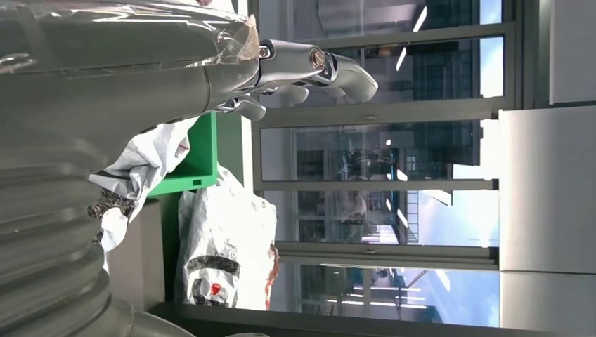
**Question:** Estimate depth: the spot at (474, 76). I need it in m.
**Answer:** 2.077 m

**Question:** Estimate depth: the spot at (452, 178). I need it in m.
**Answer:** 2.139 m

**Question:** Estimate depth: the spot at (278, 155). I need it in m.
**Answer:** 2.425 m

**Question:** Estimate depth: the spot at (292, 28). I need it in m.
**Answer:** 2.391 m

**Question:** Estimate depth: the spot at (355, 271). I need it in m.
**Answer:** 2.313 m

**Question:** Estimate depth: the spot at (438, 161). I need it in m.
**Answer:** 2.151 m

